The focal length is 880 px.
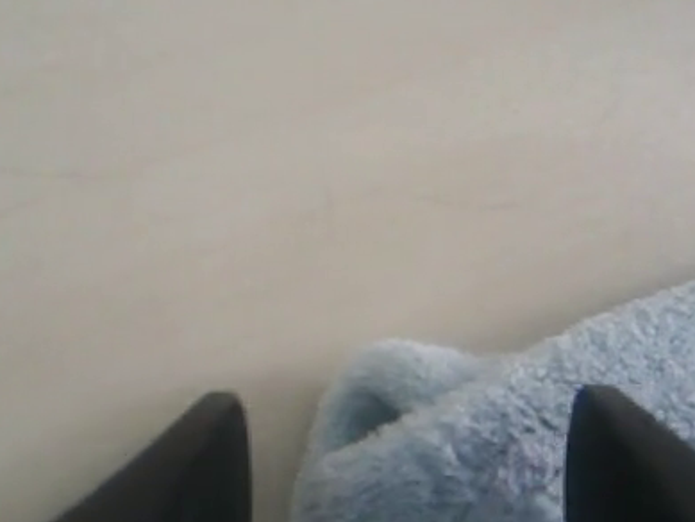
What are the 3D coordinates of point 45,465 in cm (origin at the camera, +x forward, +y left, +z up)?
(12.1, 4.0, -2.7)

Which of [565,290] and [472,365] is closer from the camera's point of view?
[472,365]

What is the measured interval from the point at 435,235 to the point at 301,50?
0.123 feet

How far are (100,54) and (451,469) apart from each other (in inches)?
3.02

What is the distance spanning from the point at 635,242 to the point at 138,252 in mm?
93

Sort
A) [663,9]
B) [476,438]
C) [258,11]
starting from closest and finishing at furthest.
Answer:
[476,438] < [258,11] < [663,9]

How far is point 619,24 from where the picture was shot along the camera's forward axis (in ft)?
0.560

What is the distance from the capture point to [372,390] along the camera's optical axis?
12.6 cm

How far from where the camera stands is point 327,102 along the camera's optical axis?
0.144m

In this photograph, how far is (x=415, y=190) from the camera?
0.148 m

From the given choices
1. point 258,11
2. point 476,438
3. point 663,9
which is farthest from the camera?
point 663,9

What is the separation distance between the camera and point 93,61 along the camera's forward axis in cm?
13.0

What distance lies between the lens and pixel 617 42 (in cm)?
17.0

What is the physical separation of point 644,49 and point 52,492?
13.3cm

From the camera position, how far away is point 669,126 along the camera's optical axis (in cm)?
17.3

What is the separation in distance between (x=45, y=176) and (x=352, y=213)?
0.046 metres

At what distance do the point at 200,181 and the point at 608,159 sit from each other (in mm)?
79

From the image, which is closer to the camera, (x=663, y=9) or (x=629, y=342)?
(x=629, y=342)

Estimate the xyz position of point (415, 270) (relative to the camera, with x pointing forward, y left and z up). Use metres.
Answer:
(0.147, -0.011, -0.002)

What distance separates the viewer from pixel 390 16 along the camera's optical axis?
150 mm

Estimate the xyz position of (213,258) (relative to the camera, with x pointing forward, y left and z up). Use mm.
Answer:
(133, 20, 0)

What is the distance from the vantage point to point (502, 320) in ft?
0.499

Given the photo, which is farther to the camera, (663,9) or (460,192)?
(663,9)
